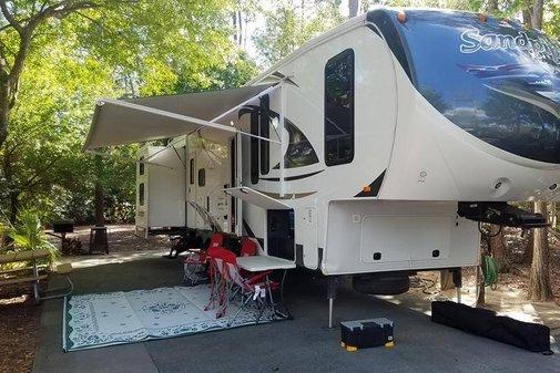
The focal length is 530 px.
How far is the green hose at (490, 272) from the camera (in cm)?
679.7
